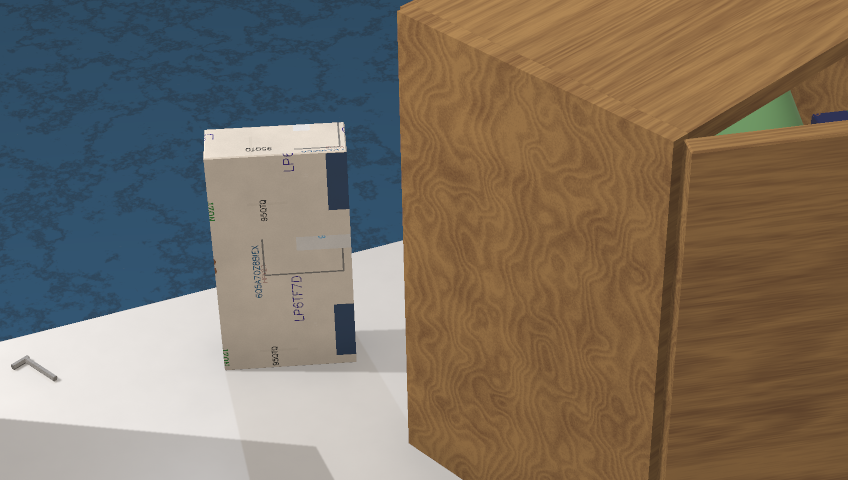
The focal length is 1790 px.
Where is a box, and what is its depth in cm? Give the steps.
Pixel: (281, 244)
Opposite edges: (213, 250), (350, 242)
Apparent span = √((350 - 213)² + (250 - 242)²) = 137 px
Actual span ≈ 9.4 cm
Depth = focal length × actual span / apparent span = 1790 × 9.4 / 137 = 122.8 cm
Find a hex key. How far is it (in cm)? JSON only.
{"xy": [34, 366], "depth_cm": 129.5}
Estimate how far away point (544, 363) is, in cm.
107.4
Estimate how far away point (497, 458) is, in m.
1.153
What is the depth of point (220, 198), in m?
1.207
